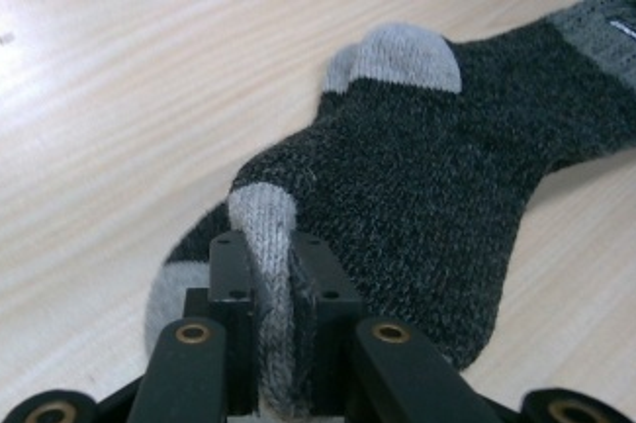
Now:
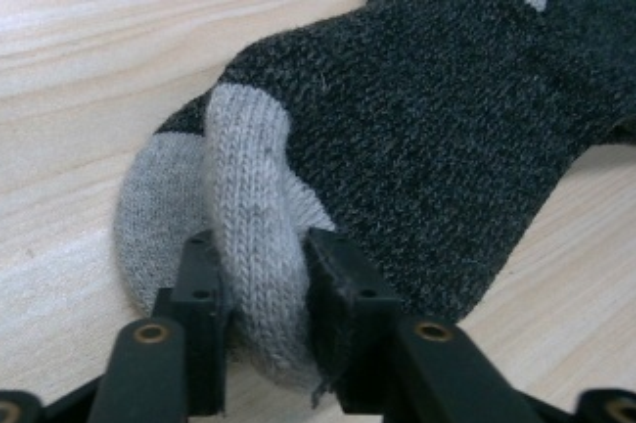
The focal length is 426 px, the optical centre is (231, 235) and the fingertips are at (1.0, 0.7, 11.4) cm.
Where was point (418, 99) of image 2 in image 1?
[375, 187]
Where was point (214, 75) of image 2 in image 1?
[204, 205]
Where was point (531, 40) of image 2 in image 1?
[456, 117]
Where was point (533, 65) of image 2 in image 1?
[464, 137]
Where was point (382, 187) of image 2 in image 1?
[368, 256]
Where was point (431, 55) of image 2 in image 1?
[379, 149]
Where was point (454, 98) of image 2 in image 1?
[407, 178]
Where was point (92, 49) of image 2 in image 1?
[110, 212]
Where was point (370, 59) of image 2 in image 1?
[334, 160]
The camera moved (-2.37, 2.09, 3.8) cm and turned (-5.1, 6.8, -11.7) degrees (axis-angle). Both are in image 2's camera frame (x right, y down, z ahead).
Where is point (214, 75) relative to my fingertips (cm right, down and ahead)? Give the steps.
In image 1: (204, 205)
Lens distortion: small
With the camera's turn undone = (204, 205) rotated by (5.1, -6.8, 11.7) degrees = (163, 156)
Disparity in y = 156 − 75 = 81 px
Pixels from centre = 156 − 235 = -79 px
Depth = (focal length × move down − pixels from centre × move ahead) / disparity = (426 × 2.09 − (-79) × 3.8) / 81 = (890.34 − (-300.2)) / 81 = 1190.54 / 81 = 14.7 cm
Right of the camera = (x − centre x) × depth / focal length = (214 − 231) × 14.7 / 426 = -0.6 cm
Down from the camera = (y − centre y) × depth / focal length = (75 − 235) × 14.7 / 426 = -5.5 cm
From the fingertips = (right, down, depth) − fingertips = (-0.6, -5.5, 14.7) − (1.0, 0.7, 11.4) = (-1.6, -6.2, 3.3) cm
Is that point where the fingertips would close? no
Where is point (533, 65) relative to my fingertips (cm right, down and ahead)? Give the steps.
In image 1: (464, 137)
Lens distortion: small
With the camera's turn undone = (464, 137) rotated by (5.1, -6.8, 11.7) degrees = (424, 146)
Disparity in x = 424 − 533 = -109 px
Pixels from centre = 424 − 231 = 193 px
Depth = (focal length × move right − pixels from centre × move ahead) / disparity = (426 × (-2.37) − 193 × 3.8) / (-109) = (-1009.62 − 733.4) / (-109) = -1743.02 / (-109) = 16.0 cm
Right of the camera ≈ 11.5 cm
Down from the camera ≈ -6.4 cm
From the fingertips = (right, down, depth) − fingertips = (11.5, -6.4, 16.0) − (1.0, 0.7, 11.4) = (10.5, -7.1, 4.6) cm
Is that point where the fingertips would close? no
